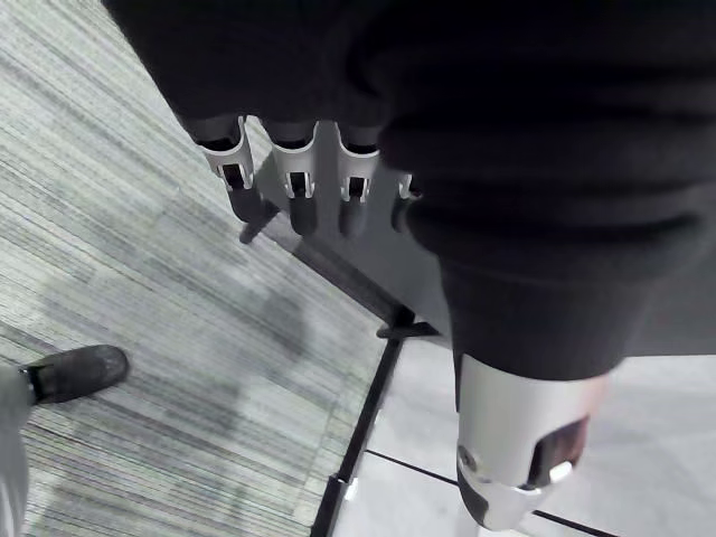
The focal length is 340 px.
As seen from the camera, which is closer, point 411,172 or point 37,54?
point 411,172

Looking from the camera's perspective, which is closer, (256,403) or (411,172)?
(411,172)

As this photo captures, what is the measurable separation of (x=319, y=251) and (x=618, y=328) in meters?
0.75

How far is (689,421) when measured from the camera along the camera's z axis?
0.36 meters

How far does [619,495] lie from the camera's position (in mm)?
374

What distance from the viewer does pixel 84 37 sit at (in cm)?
58.0

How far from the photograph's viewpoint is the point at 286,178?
0.488 feet

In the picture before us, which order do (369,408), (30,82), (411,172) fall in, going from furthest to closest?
(369,408)
(30,82)
(411,172)

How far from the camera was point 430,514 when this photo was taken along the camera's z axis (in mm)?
529

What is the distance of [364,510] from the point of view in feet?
2.07

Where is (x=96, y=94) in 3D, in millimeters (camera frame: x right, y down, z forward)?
(-461, -318, 581)

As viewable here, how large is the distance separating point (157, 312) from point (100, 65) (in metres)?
0.44

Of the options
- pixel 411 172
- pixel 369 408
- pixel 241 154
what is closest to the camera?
pixel 411 172

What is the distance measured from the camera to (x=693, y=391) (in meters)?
0.37

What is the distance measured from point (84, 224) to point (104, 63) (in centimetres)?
29.5

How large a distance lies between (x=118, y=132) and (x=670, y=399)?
89.3 cm

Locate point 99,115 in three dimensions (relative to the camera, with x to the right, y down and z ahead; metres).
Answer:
(-0.455, -0.280, 0.578)

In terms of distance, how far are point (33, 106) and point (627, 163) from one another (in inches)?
30.78

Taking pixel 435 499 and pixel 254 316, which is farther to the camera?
pixel 254 316

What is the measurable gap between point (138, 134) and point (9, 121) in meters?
0.17

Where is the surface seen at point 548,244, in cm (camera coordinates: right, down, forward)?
(2.8, -0.6, 5.2)

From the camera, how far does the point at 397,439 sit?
66.9cm

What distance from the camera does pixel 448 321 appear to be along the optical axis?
573mm
